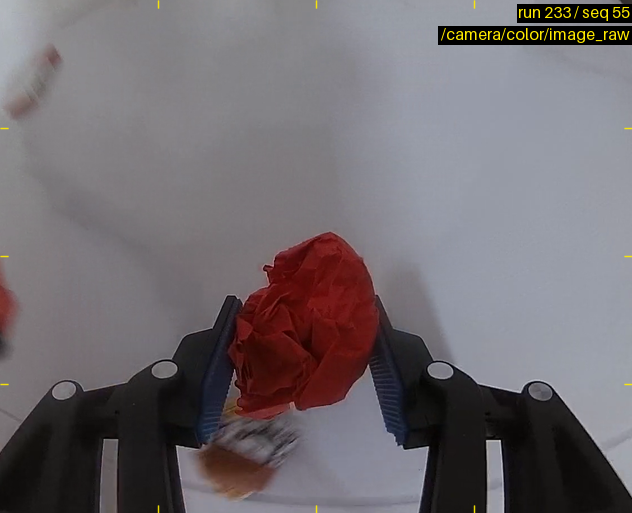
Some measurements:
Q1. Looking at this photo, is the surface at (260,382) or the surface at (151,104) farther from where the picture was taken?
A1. The surface at (151,104).

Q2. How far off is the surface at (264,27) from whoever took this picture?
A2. 31.7 centimeters.

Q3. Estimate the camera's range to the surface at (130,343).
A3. 23.1 centimeters.

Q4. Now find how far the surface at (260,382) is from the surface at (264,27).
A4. 36.6 centimeters.

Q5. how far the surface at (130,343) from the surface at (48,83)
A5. 49.1 centimeters.

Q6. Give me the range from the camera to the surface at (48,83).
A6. 39.4 centimeters.

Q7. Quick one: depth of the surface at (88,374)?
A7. 22.8 centimeters.

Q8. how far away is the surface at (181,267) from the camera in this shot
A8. 24.4 centimeters.

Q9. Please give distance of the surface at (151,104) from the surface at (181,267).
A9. 19.3 centimeters.

